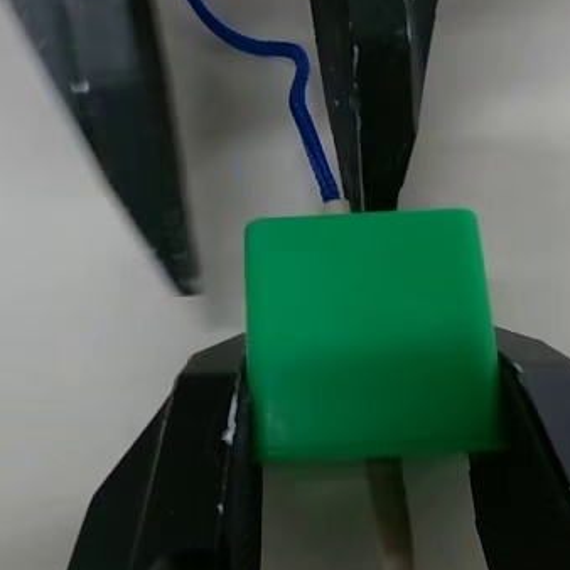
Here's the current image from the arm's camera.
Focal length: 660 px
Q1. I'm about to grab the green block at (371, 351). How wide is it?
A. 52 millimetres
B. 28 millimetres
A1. B

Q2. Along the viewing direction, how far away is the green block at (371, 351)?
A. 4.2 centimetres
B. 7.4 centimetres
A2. B

